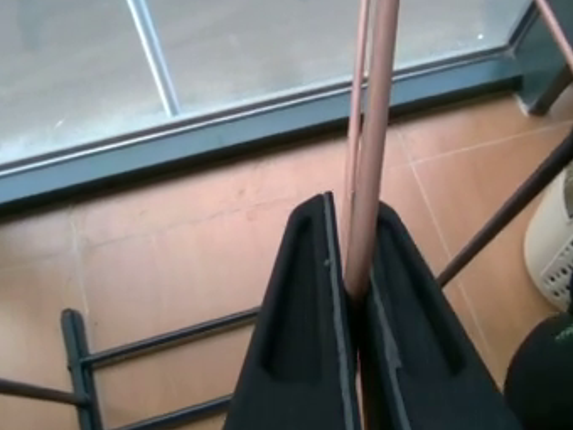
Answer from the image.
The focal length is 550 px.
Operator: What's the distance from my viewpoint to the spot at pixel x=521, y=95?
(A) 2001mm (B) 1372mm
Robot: (B)
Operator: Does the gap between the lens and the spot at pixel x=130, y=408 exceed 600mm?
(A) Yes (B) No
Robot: (A)
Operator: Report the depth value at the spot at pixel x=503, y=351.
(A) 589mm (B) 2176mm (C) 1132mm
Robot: (C)
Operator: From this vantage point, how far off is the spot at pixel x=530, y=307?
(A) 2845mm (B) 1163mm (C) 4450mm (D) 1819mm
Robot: (B)
